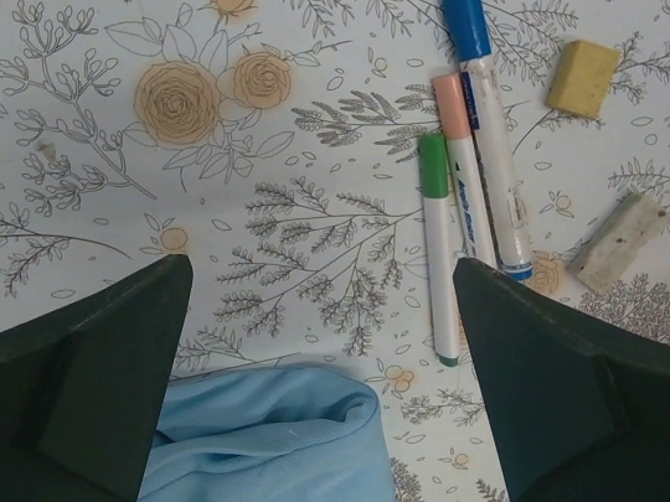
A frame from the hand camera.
**Question:** Where does the tan block near (583,77) sit, left or right, with respect to the gripper?
**Answer:** right

**Question:** Would you say the green-capped pen near (439,242) is less than 20 centimetres from the gripper's fingertips? Answer yes or no.
**Answer:** yes

**Question:** From the TCP, which is closer: the paler block near (617,242) or the blue-capped pen near (485,130)?
**Answer:** the blue-capped pen

**Question:** how much further forward from the gripper tips to the peach-capped pen near (460,174)
Roughly is fine. Spell it out.
**Answer:** eight centimetres

**Question:** Operator question: is the peach-capped pen near (460,174) to the gripper's left in this view? Answer yes or no.
**Answer:** no

